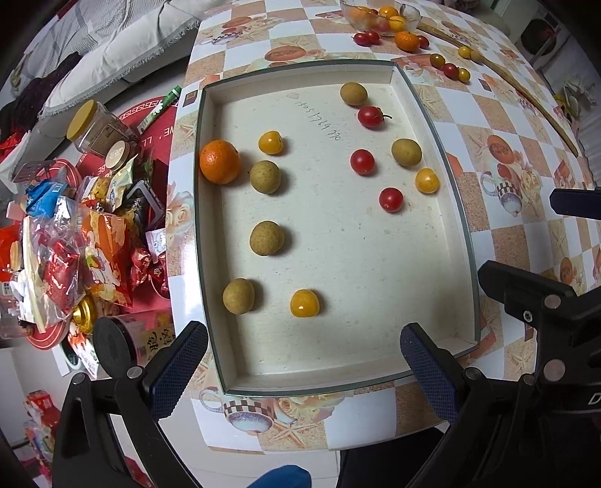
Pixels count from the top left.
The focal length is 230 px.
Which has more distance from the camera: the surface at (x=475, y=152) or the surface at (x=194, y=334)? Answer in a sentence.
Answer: Between the surface at (x=194, y=334) and the surface at (x=475, y=152), the one lying at greater depth is the surface at (x=475, y=152).
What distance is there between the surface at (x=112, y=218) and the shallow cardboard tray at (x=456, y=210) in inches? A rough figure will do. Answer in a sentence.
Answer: A straight line from the surface at (x=112, y=218) to the shallow cardboard tray at (x=456, y=210) would be 18 inches long.
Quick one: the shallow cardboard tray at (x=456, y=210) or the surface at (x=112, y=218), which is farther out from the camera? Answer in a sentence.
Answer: For the surface at (x=112, y=218) versus the shallow cardboard tray at (x=456, y=210), the deeper object is the surface at (x=112, y=218).
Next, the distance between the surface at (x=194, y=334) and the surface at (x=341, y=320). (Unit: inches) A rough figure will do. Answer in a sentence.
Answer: The actual distance between the surface at (x=194, y=334) and the surface at (x=341, y=320) is close to 5 inches.
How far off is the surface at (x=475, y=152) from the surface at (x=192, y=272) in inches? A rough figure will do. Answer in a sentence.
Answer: A straight line from the surface at (x=192, y=272) to the surface at (x=475, y=152) would be 13 inches long.
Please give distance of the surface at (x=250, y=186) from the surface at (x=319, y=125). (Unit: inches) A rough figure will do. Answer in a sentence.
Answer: A string stretched from the surface at (x=250, y=186) to the surface at (x=319, y=125) would measure 4 inches.
